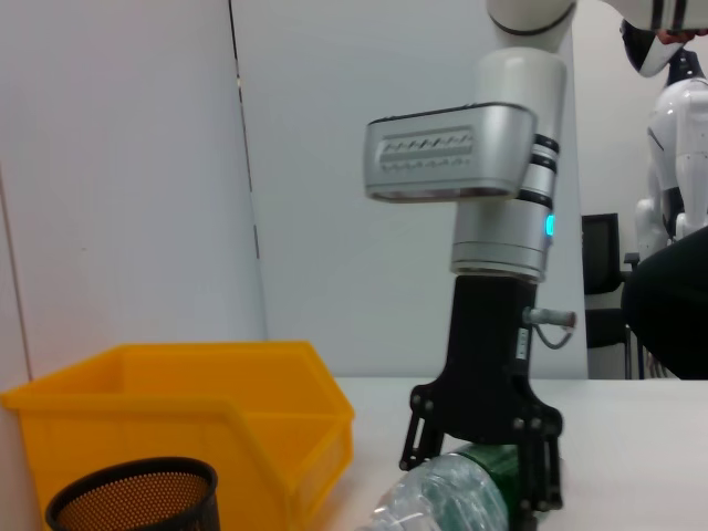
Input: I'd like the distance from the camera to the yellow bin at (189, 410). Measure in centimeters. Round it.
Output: 43 centimeters.
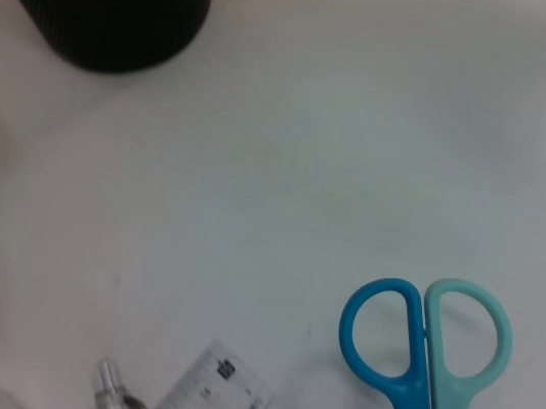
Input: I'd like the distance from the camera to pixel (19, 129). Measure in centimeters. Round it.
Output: 27 centimeters.
